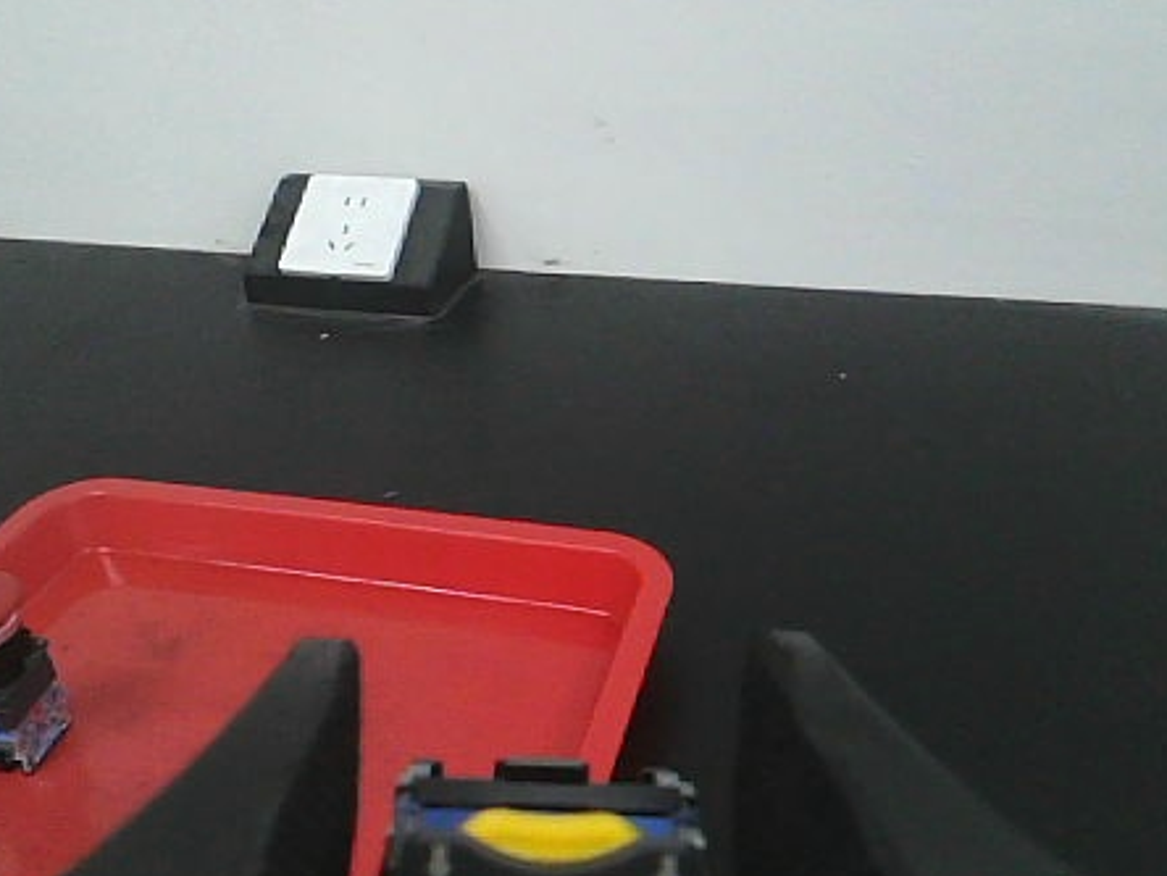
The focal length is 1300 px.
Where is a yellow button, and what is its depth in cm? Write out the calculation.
Location: (519, 832)
Edge pixels: (468, 834), (637, 839)
Apparent size = √((637 − 468)² + (839 − 834)²) = 169 px
Real size ≈ 1.6 cm
Depth = focal length × real size ÷ apparent size = 1300 × 1.6 ÷ 169 = 12.3 cm
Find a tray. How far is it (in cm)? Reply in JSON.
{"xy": [503, 632], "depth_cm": 59.3}
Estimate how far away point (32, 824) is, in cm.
50.4
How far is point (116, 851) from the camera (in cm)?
8.1
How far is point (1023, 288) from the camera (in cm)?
86.6
